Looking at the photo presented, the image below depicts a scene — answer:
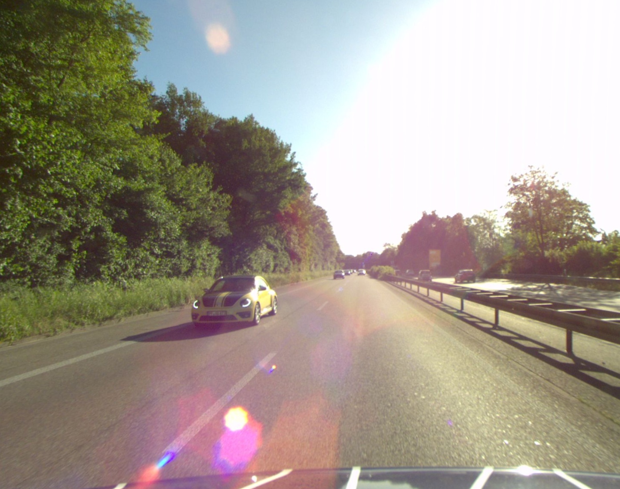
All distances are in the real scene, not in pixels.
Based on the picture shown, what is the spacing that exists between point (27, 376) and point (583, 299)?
73.8 ft

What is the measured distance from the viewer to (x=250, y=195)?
129 ft

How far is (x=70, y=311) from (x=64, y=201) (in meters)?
6.94

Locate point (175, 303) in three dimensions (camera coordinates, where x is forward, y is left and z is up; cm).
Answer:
(1830, 585, -271)

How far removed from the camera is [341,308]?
16137 millimetres

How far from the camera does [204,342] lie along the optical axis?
9.75 metres

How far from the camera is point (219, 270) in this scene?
32989mm

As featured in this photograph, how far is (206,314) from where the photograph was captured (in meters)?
11.0

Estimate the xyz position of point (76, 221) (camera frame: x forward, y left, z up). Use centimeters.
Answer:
(1821, 977, 90)

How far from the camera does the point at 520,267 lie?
48.0 m

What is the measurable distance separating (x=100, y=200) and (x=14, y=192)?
5.15 metres

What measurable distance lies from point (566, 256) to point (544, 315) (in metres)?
36.3

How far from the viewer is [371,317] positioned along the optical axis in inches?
503

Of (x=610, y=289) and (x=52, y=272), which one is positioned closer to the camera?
(x=52, y=272)

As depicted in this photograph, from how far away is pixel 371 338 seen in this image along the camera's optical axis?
897cm

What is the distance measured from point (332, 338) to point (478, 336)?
3.52m

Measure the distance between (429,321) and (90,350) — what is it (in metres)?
8.68

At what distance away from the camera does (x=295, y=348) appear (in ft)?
27.5

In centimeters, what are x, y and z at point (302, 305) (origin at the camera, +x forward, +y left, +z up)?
(1835, 21, -291)

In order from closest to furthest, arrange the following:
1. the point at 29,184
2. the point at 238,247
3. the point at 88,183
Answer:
the point at 29,184 → the point at 88,183 → the point at 238,247

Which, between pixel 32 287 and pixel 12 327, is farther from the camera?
pixel 32 287

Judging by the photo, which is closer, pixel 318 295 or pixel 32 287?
pixel 32 287

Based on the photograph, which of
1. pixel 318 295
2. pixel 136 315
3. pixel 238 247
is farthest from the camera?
pixel 238 247
